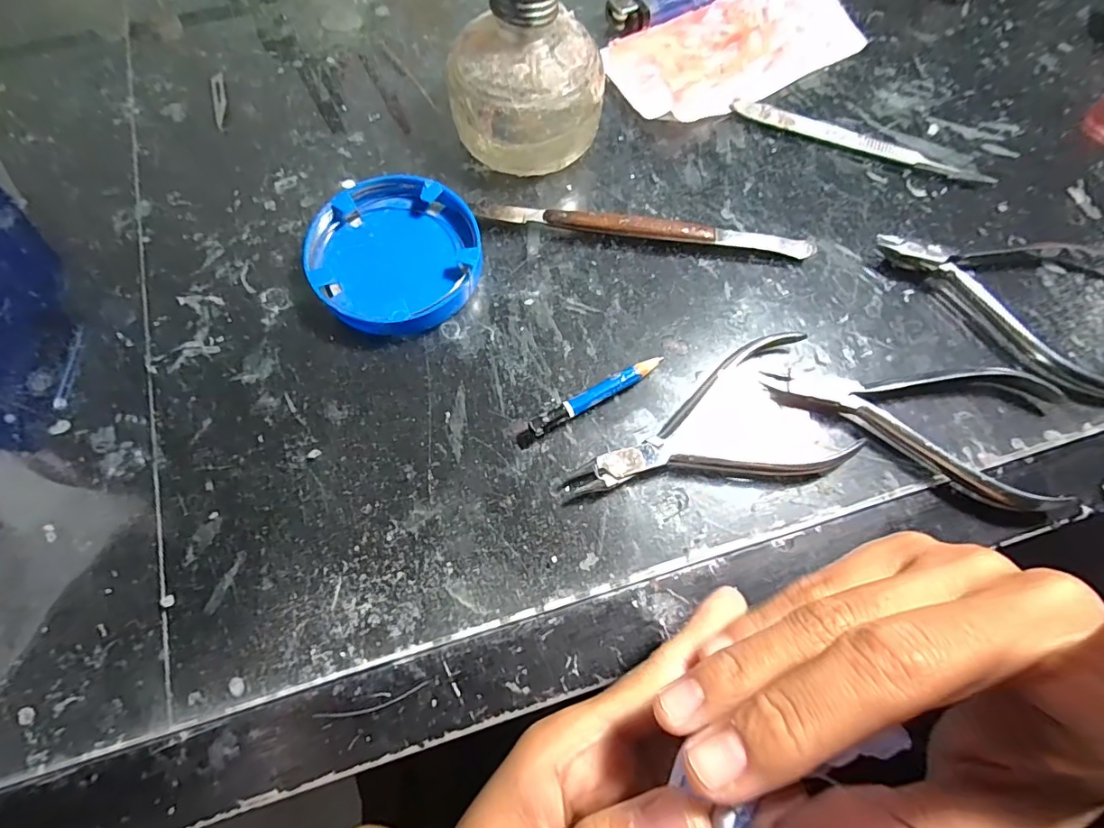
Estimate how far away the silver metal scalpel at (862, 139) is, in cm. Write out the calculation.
Opposite edges: (731, 104), (995, 183)
Real span parallel to the image plane ≈ 14.7 cm
Span in pixels = √((995 - 731)² + (183 - 104)²) = 276 px
Focal length ≈ 520 px
Distance from the camera = focal length · real span / span in pixels = 520 · 14.7 / 276 = 27.7 cm
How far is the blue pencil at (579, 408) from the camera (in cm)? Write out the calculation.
Opposite edges: (515, 441), (661, 357)
Real span parallel to the image plane ≈ 7.4 cm
Span in pixels = √((661 - 515)² + (441 - 357)²) = 168 px
Distance from the camera = focal length · real span / span in pixels = 520 · 7.4 / 168 = 22.9 cm
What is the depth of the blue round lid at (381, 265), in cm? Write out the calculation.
Opposite edges: (301, 255), (483, 255)
Real span parallel to the image plane ≈ 8.6 cm
Span in pixels = 483 - 301 = 182 px
Distance from the camera = focal length · real span / span in pixels = 520 · 8.6 / 182 = 24.6 cm
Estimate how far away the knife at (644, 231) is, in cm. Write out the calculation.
Opposite edges: (472, 207), (816, 250)
Real span parallel to the image plane ≈ 17.1 cm
Span in pixels = √((816 - 472)² + (250 - 207)²) = 347 px
Distance from the camera = focal length · real span / span in pixels = 520 · 17.1 / 347 = 25.6 cm
